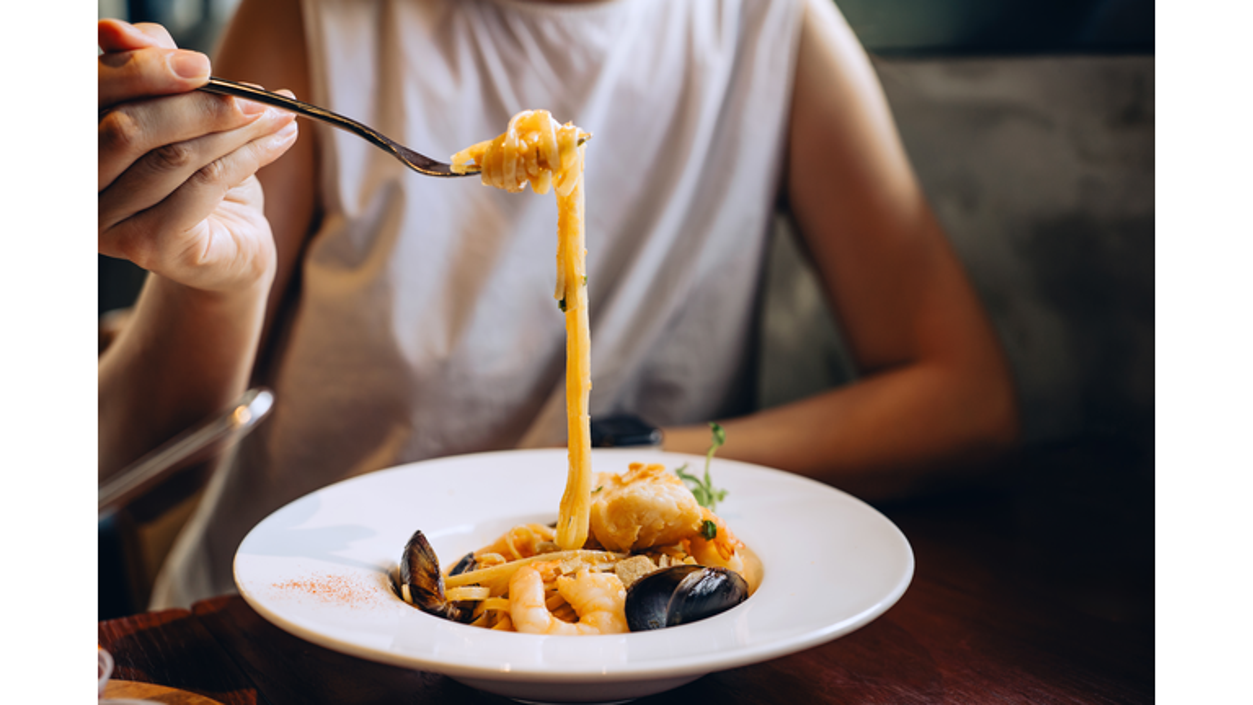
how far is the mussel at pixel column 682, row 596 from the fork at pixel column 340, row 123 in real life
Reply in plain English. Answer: ~23.7 centimetres
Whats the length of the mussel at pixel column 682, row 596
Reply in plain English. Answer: My estimate is 4.8 centimetres.
